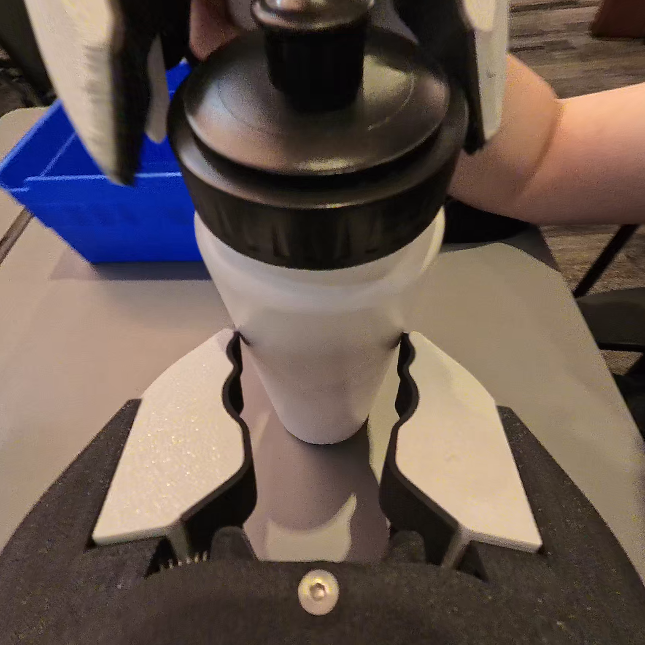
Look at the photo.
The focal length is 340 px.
The distance from the camera to the white bottle at (312, 321) is 0.089 meters.
Comparing how far the black screw lid at (312, 146) and the blue bin at (101, 203) are from the camera, the nearer is the black screw lid.
The camera is separated from the point at (107, 427) by 0.079 meters.
The distance between the lens and the point at (537, 613) is 0.047 meters.
The image puts the grey table at (49, 365) at a depth of 0.299 meters.
